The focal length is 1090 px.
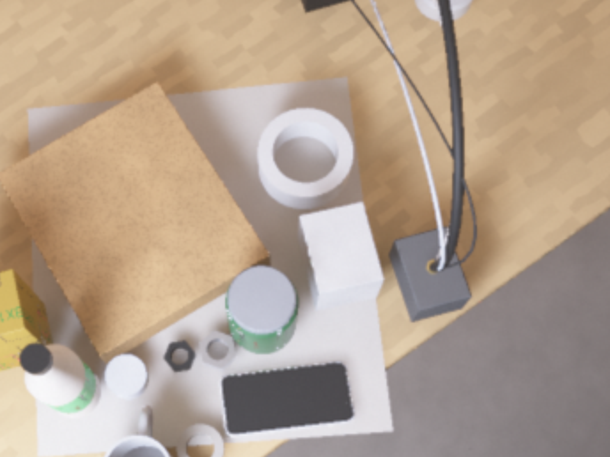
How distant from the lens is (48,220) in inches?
48.44

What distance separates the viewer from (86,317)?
1200 millimetres

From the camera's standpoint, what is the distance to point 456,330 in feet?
6.204

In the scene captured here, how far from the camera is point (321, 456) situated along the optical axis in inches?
71.81

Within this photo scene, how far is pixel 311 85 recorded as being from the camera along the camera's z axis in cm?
134.6

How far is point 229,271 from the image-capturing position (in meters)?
1.220

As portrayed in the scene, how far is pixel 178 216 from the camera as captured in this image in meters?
1.236

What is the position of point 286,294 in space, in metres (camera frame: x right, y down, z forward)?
(-0.020, 0.069, 1.142)

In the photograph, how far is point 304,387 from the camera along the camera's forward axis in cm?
123.4

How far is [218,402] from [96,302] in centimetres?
17.9

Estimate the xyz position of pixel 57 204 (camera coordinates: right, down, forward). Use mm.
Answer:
(-285, -27, 1236)

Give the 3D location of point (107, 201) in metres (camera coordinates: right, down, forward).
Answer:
(-0.227, -0.031, 1.239)

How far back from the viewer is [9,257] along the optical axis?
1.274 meters
